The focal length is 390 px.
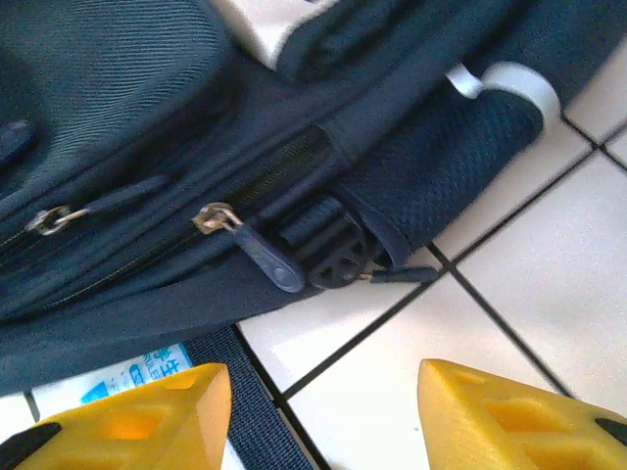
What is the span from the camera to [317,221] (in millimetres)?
141

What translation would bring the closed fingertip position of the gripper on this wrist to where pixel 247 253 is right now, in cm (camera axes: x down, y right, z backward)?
(-2.9, -2.7, -5.2)

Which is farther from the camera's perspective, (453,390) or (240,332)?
(240,332)

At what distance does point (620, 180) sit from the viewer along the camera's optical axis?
0.612ft

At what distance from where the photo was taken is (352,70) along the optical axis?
0.495 feet

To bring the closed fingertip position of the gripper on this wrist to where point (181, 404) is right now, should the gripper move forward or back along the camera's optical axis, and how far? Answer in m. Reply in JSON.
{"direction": "back", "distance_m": 0.024}

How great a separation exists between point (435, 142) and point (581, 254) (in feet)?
0.299

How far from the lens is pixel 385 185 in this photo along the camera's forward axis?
150 mm

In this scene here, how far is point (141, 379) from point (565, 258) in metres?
0.207

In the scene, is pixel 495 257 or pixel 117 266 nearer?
pixel 117 266

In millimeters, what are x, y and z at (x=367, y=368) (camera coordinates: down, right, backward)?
(58, 25, -174)

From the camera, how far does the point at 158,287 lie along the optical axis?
143 millimetres

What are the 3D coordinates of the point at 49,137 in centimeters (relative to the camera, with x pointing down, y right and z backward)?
(-3.7, -9.5, -13.8)

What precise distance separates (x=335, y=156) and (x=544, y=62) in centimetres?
9.0

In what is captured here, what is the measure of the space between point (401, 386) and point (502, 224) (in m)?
0.091

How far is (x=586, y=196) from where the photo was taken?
7.33 inches

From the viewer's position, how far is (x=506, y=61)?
0.502 feet

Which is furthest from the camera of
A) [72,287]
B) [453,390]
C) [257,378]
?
[257,378]

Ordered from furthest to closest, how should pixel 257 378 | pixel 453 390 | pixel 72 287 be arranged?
1. pixel 257 378
2. pixel 72 287
3. pixel 453 390

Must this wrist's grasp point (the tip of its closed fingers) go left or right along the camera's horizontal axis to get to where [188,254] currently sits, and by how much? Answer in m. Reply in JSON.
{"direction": "left", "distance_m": 0.048}

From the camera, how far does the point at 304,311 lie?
0.605 ft

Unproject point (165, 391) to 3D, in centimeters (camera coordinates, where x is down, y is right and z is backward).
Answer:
(3.0, -2.9, -7.5)

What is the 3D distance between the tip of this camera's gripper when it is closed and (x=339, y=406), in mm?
87

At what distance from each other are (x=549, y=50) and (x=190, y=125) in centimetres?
14.3

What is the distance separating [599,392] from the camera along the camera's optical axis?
0.526 feet

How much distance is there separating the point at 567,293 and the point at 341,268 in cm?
11.0
